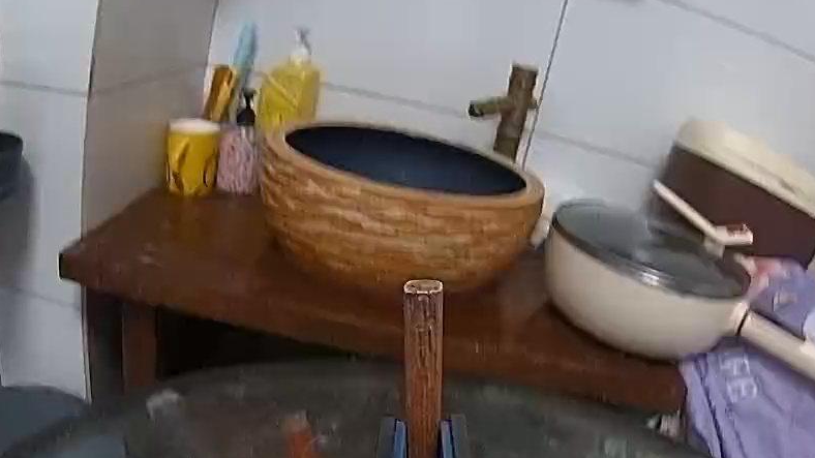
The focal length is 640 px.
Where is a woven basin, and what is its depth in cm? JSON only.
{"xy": [372, 207], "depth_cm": 69.3}
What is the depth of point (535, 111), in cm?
107.2
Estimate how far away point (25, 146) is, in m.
0.71
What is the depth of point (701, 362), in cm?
76.9
